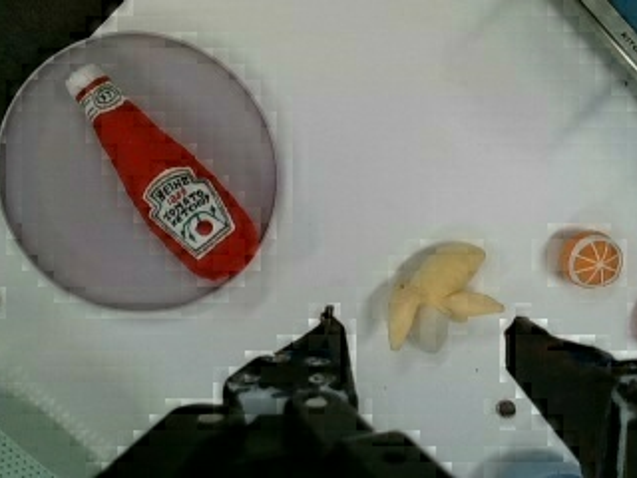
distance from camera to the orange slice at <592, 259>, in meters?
About 0.547 meters.

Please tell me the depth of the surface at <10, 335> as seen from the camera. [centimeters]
About 55.1 centimeters.

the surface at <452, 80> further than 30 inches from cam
No.

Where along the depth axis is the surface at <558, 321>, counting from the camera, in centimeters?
About 56.6 centimeters.

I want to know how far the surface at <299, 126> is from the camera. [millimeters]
About 549 millimeters.

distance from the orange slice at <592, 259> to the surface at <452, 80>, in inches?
About 7.9 inches.

